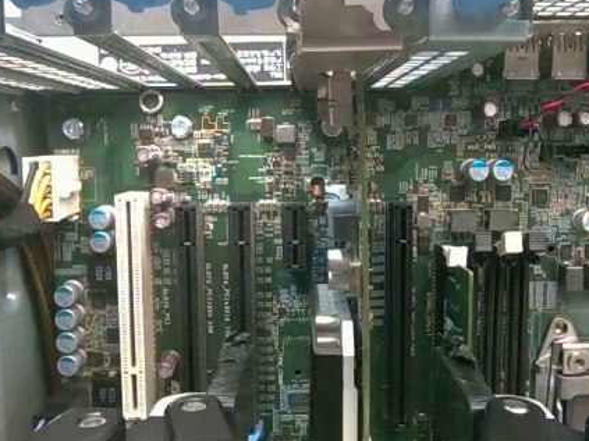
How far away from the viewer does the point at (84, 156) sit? About 0.215 meters.
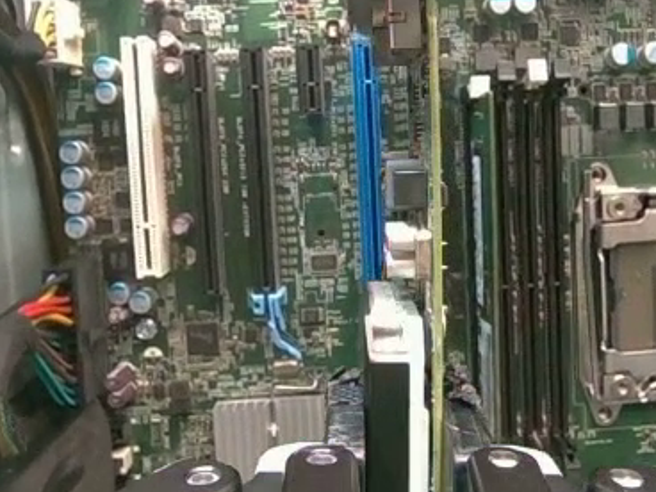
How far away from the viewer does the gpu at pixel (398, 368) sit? About 0.127 meters.
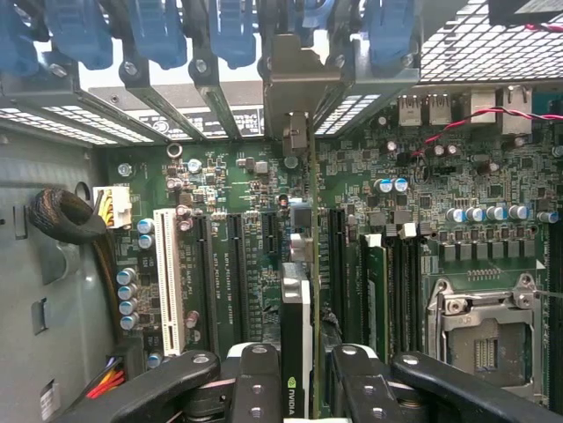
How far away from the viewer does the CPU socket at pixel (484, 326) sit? About 0.221 meters.
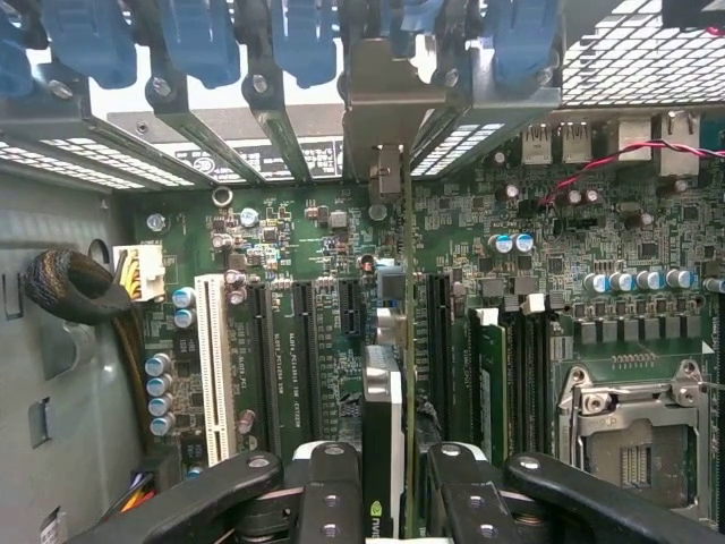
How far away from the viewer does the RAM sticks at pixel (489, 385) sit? About 0.194 meters.
